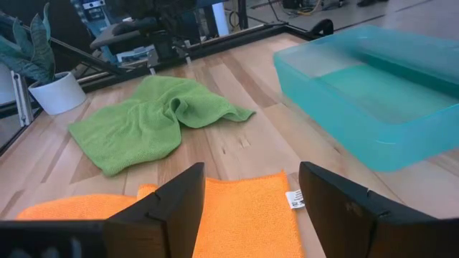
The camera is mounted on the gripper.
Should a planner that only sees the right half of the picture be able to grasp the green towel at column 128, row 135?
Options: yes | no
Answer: no
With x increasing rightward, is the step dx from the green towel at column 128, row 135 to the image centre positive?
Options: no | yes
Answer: yes
